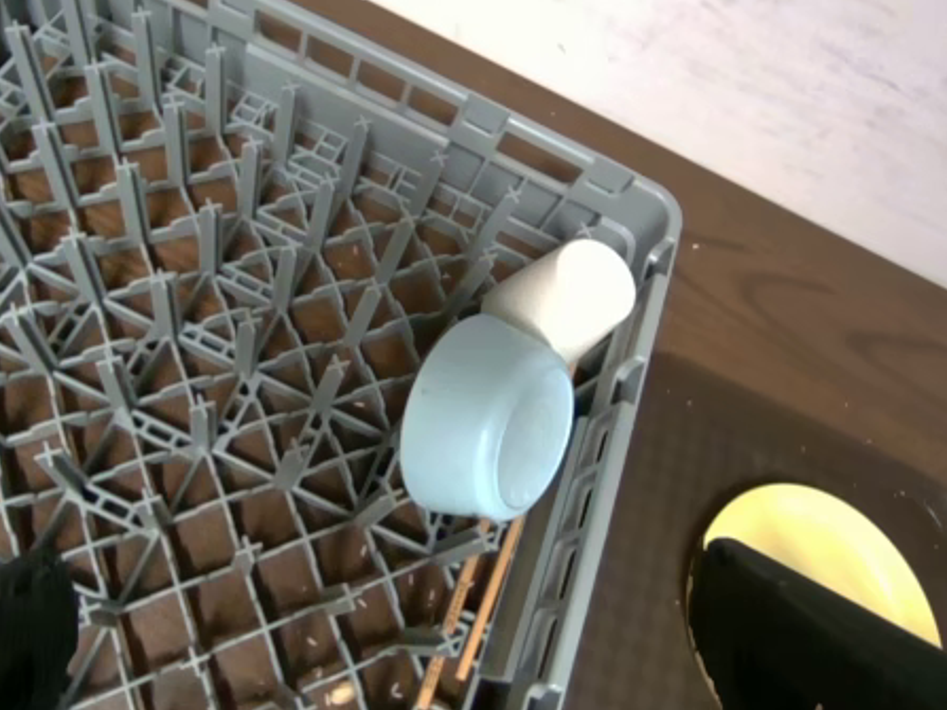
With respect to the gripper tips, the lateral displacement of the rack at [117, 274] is 17 centimeters left.
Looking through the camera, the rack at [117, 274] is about 46 centimeters away.
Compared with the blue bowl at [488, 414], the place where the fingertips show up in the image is lower.
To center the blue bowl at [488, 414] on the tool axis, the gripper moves 6 centimeters right and 11 centimeters down.
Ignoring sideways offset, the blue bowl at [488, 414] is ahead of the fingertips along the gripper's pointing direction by 22 centimeters.
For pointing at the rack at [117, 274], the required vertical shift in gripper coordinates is down.
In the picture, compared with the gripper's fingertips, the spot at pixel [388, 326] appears higher.
